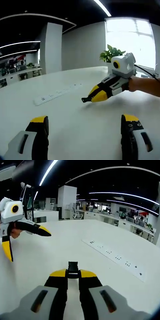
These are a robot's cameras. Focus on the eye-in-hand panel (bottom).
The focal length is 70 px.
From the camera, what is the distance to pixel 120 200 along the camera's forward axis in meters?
4.346

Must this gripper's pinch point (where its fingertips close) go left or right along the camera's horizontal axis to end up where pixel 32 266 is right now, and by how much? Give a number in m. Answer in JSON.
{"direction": "left", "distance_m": 0.114}

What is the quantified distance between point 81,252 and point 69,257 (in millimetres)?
45

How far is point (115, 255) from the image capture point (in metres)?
0.215

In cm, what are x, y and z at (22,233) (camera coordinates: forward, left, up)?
(30.2, 32.2, 3.6)

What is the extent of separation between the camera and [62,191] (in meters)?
3.905

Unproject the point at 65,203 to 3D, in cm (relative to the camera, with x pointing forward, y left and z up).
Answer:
(425.7, 91.6, 248.5)

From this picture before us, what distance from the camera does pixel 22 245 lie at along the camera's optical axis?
0.677 ft

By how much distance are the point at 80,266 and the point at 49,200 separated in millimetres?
6137

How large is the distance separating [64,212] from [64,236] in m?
4.542

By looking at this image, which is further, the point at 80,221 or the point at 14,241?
the point at 80,221

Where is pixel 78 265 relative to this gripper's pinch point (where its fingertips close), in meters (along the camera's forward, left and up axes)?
(0.038, 0.002, -0.007)

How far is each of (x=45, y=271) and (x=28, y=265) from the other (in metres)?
0.053

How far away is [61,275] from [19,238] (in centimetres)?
32.2

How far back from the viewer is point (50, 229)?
0.394 m

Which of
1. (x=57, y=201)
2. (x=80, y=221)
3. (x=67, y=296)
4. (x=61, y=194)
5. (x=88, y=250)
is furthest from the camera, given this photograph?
(x=57, y=201)

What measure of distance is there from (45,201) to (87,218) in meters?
4.188

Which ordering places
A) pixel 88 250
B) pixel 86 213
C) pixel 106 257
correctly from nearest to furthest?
pixel 106 257 → pixel 88 250 → pixel 86 213

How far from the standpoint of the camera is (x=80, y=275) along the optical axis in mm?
86

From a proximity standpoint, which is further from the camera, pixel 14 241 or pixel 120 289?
pixel 14 241

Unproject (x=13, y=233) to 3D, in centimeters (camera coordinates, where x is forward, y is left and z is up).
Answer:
(16.9, 24.1, 2.4)

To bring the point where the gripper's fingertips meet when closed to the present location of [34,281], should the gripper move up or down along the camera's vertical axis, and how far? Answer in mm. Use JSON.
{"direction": "down", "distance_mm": 29}

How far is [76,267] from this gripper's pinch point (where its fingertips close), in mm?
8

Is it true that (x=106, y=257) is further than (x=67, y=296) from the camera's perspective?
Yes

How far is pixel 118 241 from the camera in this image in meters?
0.325

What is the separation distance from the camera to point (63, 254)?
19.7 cm

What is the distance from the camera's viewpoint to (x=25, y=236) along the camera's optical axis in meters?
0.279
